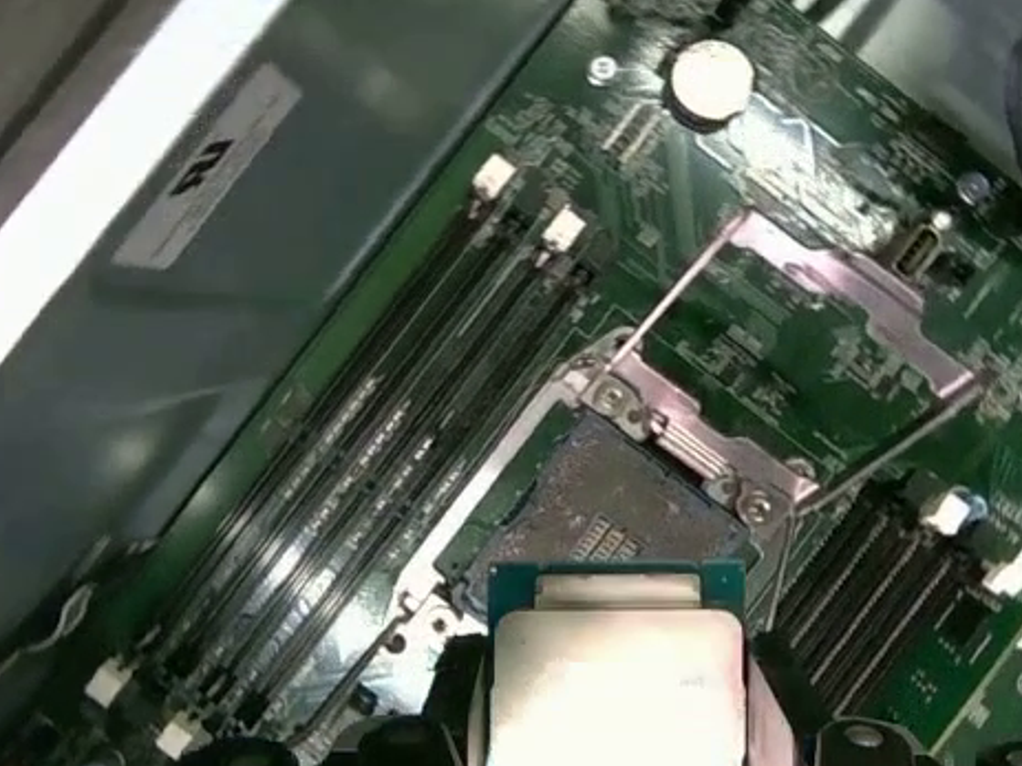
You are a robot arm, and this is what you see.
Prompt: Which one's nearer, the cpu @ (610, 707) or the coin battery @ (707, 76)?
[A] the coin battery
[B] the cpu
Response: B

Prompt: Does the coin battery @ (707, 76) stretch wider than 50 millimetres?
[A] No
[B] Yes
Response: A

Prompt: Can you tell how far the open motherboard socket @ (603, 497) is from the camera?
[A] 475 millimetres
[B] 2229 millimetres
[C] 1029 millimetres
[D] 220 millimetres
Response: D

